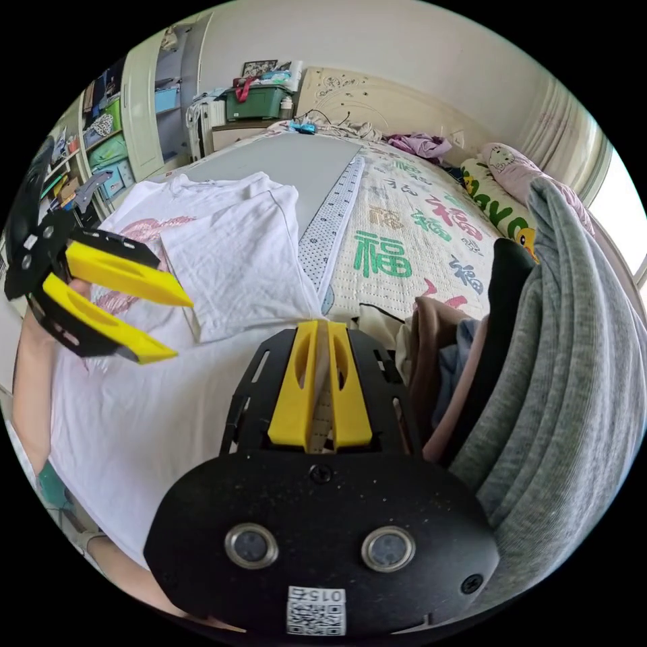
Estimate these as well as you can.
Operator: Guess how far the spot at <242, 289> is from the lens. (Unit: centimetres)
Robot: 20.3 centimetres.
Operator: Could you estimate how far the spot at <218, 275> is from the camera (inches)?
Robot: 8.1 inches.
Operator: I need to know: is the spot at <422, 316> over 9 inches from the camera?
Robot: Nope.
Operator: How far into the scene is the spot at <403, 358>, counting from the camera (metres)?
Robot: 0.177 metres.
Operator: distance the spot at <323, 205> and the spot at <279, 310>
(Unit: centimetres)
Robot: 26.5 centimetres.
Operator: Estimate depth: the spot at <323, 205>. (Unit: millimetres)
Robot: 332 millimetres.
